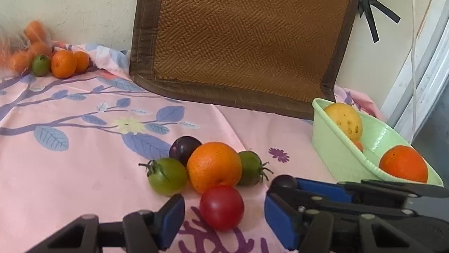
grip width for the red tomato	1.1 inches
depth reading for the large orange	6.7 inches
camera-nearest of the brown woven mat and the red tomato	the red tomato
